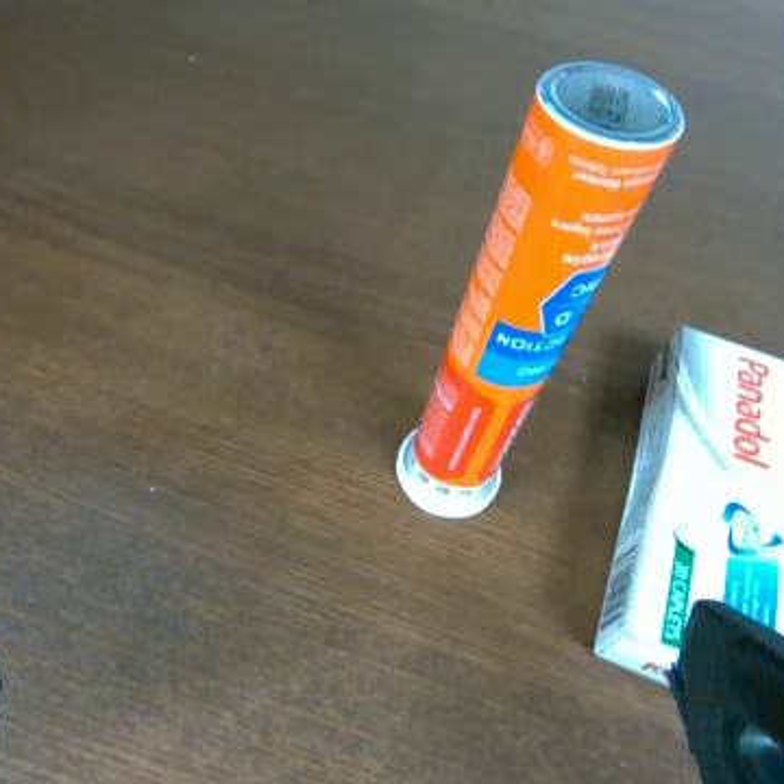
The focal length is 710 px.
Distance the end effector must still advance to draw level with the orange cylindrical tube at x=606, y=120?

The remaining forward travel before the fingers are even with the orange cylindrical tube at x=606, y=120 is 2.7 inches.

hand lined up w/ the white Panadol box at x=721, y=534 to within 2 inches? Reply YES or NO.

NO

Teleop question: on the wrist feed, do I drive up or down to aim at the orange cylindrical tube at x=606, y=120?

To line up on the orange cylindrical tube at x=606, y=120, the camera view shows the gripper should go up.

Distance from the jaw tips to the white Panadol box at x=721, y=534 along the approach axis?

Depth-wise, along the approach, the white Panadol box at x=721, y=534 lies in front of the fingers by 3.7 inches.

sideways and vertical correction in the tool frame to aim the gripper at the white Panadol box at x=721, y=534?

The in-plane displacement from the gripper axis to the white Panadol box at x=721, y=534 amounts to 4.4 inches to the right and 2.1 inches down.

